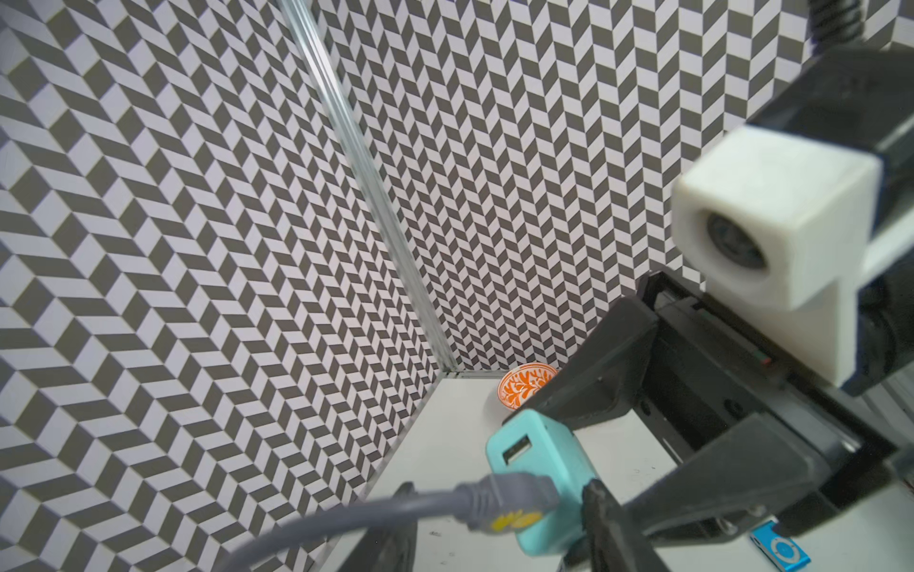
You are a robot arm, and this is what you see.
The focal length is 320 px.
How far must the arm move sideways so the gripper is aligned with the teal charger?
17 mm right
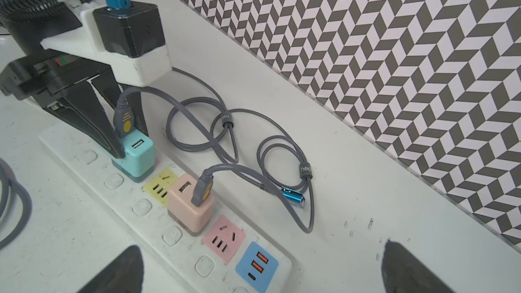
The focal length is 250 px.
How far must the arm move sideways so the gripper is aligned with the teal charger block near (136, 164)?
A. 116 mm left
B. 116 mm right
A
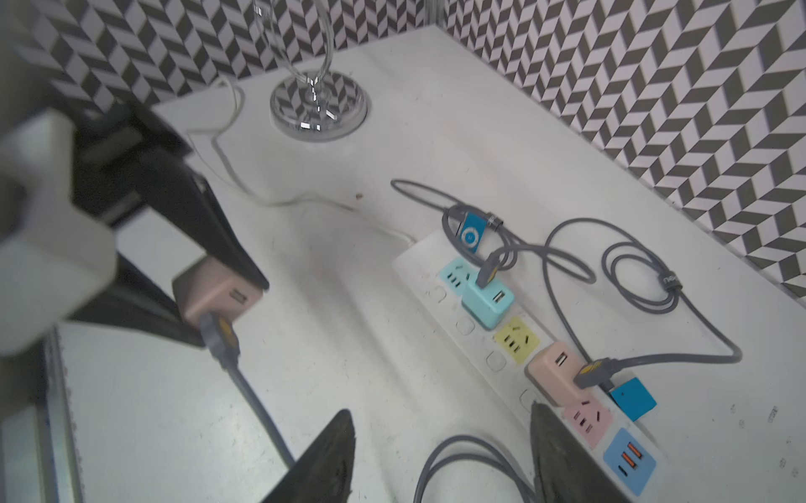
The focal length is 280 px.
How far must the arm move sideways so the gripper is aligned with the white power strip?
10 mm left
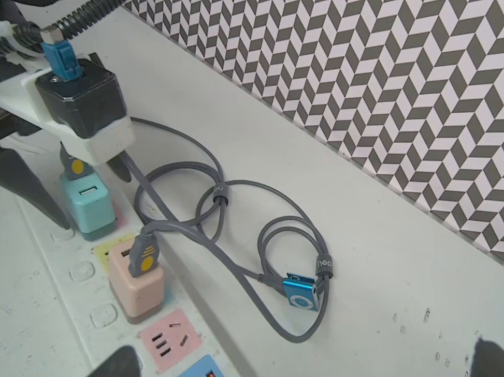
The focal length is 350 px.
How far must the arm move sideways so the gripper is aligned with the teal charger block?
A. 162 mm right
B. 162 mm left
B
